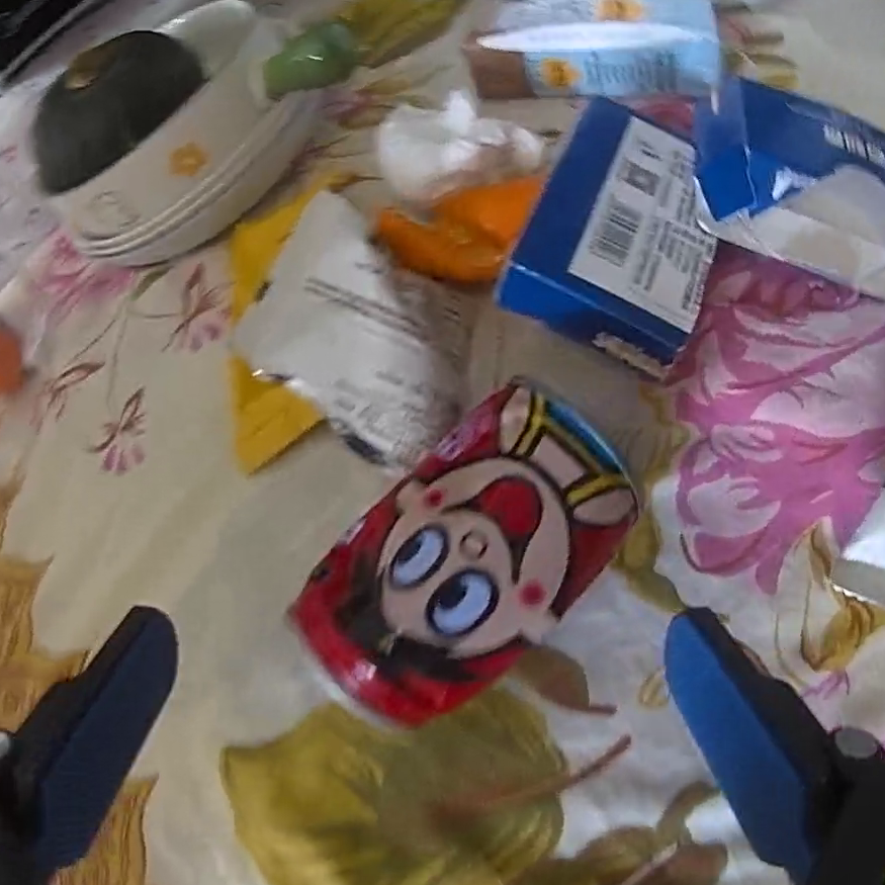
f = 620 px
<question>distance camera the red cartoon can seen at (475, 547)
I need it in cm.</question>
<answer>13.2cm.</answer>
<question>Which is at a greater distance from the camera, the torn blue tissue box seen at (829, 183) or the dark squash seen at (142, 102)?</question>
<answer>The dark squash.</answer>
<question>distance the tissue wad seen at (445, 133) and the dark squash seen at (142, 102)
I need it in cm.</question>
<answer>14.2cm.</answer>
<question>Ignore everything else; how wide is the white packet seen at (354, 335)? I need it in cm.</question>
<answer>5.2cm.</answer>
<question>Which of the milk carton seen at (597, 47) and the flowered tablecloth seen at (344, 871) is at the front, depth-wise?</question>
<answer>The flowered tablecloth.</answer>
<question>The white packet seen at (354, 335) and the tissue wad seen at (445, 133): which is further from the camera?</question>
<answer>The tissue wad.</answer>
